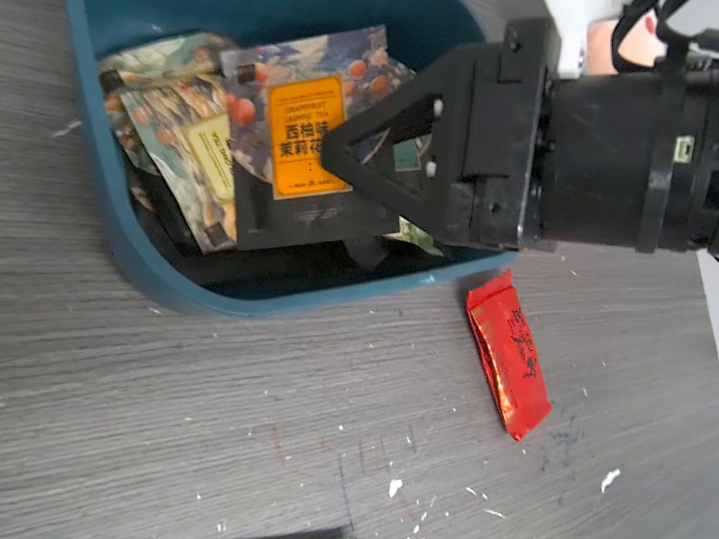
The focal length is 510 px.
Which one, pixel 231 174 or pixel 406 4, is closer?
pixel 231 174

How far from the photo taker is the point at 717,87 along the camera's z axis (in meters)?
0.17

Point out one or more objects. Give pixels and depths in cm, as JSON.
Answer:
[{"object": "orange-labelled sachet", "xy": [305, 137], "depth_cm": 24.0}]

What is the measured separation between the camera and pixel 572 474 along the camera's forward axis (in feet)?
1.30

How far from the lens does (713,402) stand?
1.919ft

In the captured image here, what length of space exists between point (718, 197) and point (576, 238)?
4.3 centimetres

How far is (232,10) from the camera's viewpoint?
0.921 feet

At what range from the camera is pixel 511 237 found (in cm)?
17.6

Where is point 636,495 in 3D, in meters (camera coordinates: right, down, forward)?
(0.244, 0.188, 0.445)

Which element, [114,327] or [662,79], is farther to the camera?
[114,327]

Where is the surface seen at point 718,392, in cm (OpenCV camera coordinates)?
(41.5, 13.6, 59.8)

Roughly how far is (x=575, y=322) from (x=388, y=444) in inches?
9.22

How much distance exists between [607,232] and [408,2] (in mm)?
202

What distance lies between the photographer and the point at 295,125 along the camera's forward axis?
24.1cm

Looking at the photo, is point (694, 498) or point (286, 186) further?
point (694, 498)

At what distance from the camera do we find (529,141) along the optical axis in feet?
0.57

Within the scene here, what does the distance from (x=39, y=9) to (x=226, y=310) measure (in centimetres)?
16.5

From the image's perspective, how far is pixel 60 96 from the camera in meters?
0.24
